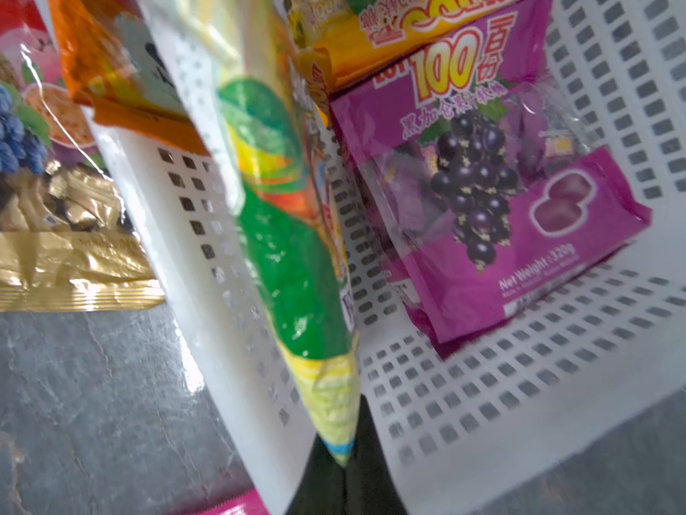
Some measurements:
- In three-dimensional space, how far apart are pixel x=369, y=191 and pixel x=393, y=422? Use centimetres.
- 11.3 cm
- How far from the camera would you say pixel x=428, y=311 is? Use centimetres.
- 14.4 cm
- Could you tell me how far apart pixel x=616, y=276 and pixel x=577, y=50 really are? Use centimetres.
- 12.0 cm
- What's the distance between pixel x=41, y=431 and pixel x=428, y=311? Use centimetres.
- 27.2 cm
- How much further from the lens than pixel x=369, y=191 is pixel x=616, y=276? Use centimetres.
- 2.4 cm
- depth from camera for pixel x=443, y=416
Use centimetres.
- 14.6 cm
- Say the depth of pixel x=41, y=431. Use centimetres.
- 20.0 cm
